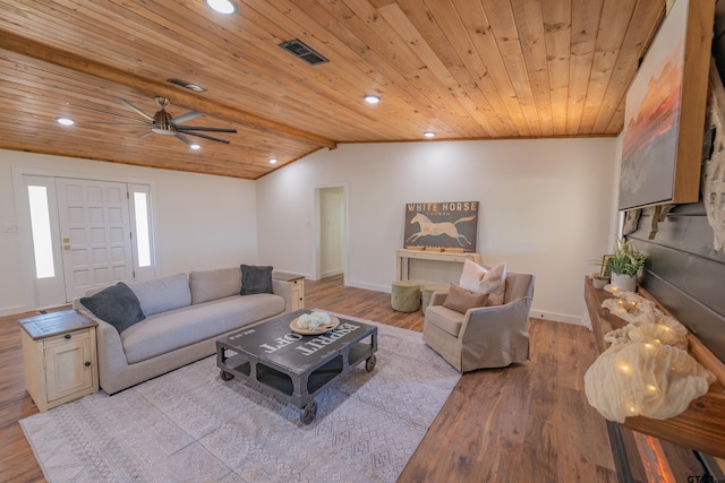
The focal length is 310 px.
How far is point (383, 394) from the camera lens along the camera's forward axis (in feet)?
8.07

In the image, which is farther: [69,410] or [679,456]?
[69,410]

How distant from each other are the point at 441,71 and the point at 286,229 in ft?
17.1

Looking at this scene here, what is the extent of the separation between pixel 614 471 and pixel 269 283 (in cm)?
345

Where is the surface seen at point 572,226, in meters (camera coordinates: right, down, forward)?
(2.73, -0.19, 4.02)

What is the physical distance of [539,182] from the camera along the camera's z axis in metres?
4.16

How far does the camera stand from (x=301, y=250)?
672 cm

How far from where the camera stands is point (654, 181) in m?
1.36

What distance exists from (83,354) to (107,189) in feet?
12.6

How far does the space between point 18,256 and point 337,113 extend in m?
4.80

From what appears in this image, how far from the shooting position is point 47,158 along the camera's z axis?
446 centimetres

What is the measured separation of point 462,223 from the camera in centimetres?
468

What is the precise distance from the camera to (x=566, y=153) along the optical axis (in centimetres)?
398

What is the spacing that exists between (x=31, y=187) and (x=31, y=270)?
118 centimetres

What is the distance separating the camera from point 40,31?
2.12 metres

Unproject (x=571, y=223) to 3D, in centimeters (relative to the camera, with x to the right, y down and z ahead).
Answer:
(271, -24, 402)

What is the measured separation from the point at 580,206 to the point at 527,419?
2944 millimetres

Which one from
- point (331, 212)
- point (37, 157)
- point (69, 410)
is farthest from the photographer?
point (331, 212)

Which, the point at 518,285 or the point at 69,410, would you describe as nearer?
the point at 69,410

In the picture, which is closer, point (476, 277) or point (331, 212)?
point (476, 277)

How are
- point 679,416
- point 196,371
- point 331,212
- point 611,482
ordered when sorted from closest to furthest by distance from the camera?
point 679,416 < point 611,482 < point 196,371 < point 331,212

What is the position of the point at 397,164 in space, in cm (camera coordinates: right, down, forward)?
(59, -132, 531)

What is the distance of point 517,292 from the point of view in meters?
2.93
